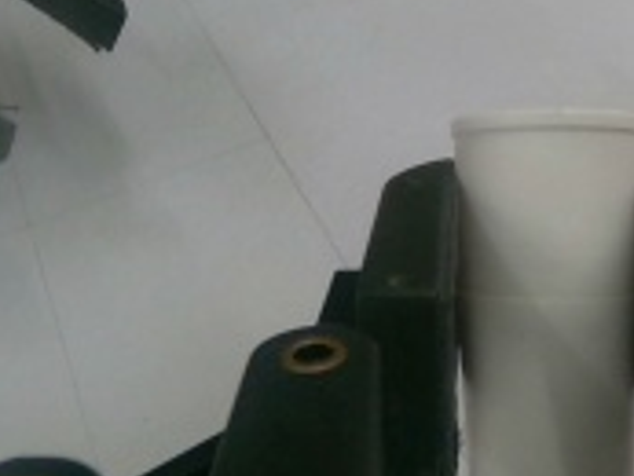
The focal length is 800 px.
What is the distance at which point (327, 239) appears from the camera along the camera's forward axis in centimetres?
29.1

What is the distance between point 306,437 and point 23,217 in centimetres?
28.0

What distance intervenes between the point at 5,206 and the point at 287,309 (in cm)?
12.1

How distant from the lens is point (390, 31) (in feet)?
1.209

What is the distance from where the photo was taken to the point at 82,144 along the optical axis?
34.3 centimetres

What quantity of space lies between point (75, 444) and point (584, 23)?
0.886 feet

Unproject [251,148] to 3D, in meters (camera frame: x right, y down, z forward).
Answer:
(-0.025, -0.036, 0.329)

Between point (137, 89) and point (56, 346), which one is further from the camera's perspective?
point (137, 89)

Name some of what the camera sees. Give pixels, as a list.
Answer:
- white tube-shaped marker (547, 294)

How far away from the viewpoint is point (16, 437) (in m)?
0.260

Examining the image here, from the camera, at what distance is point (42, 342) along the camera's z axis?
0.922 feet

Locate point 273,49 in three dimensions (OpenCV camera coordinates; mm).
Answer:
(-18, -86, 369)

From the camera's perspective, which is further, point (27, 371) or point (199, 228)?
point (199, 228)

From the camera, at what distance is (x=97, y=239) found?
308mm

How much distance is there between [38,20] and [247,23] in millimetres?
99

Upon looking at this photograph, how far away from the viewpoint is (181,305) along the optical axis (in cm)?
28.2

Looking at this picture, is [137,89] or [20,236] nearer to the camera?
[20,236]

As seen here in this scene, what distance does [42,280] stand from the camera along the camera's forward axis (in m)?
0.298
